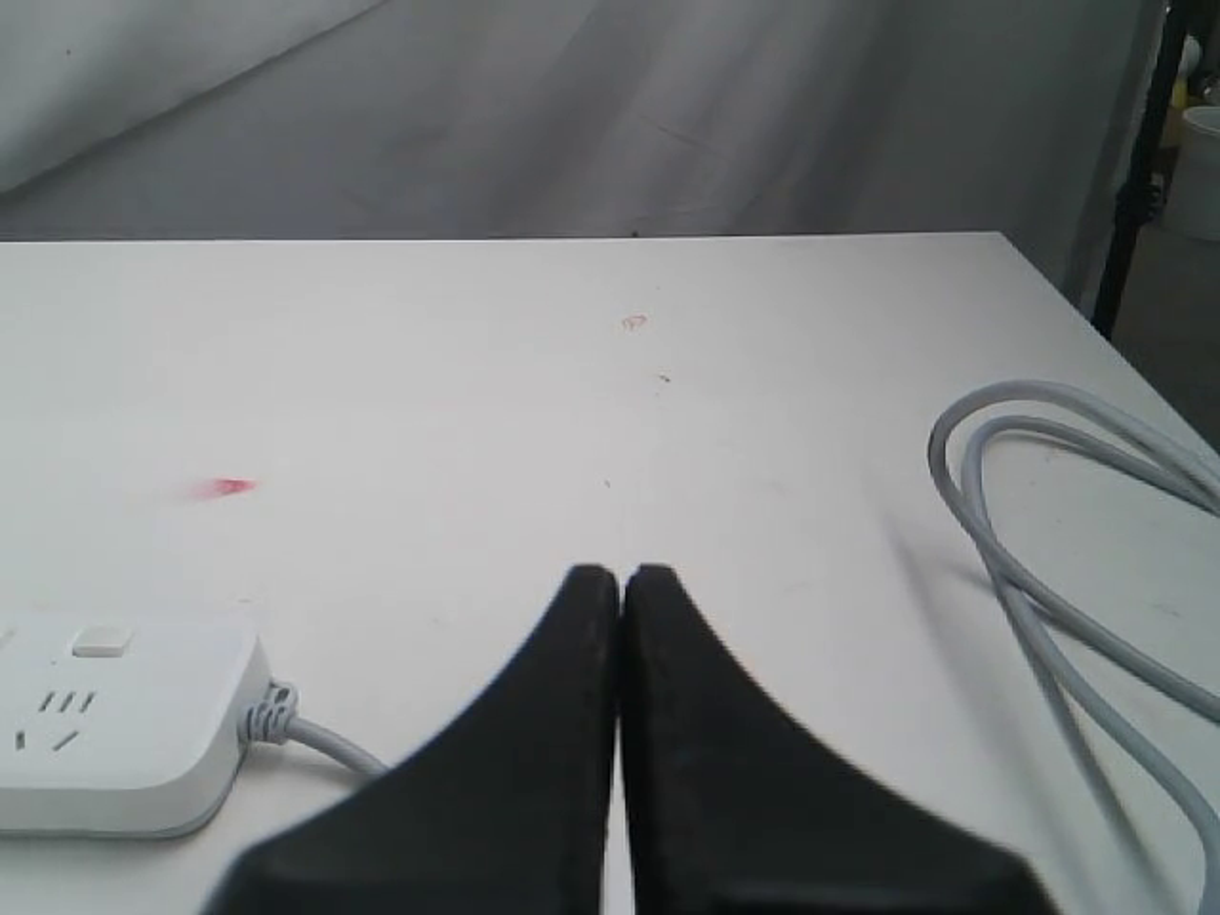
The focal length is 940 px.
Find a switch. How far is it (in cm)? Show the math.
Position in the image: (100, 639)
Opposite edges: (75, 641), (128, 641)
Apparent size = 128 - 75 = 53 px
True size ≈ 1.8 cm
Depth = focal length * true size / apparent size = 940 * 1.8 / 53 = 31.9 cm
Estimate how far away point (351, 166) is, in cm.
91.4
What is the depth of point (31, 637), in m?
0.318
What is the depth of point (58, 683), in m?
0.302
